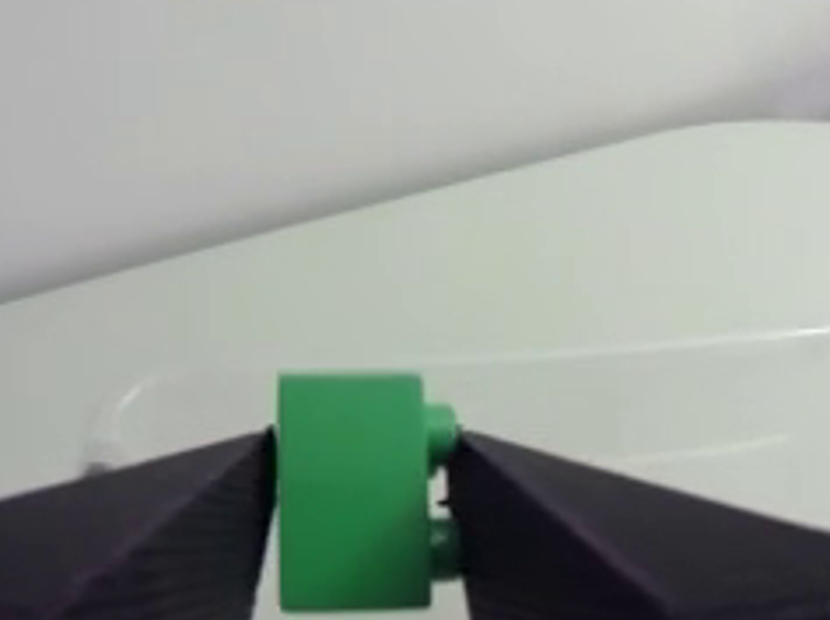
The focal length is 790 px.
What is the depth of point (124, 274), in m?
0.528
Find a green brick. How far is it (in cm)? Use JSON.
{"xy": [348, 548], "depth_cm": 9.5}
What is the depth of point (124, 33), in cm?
45.7
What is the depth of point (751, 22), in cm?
68.9
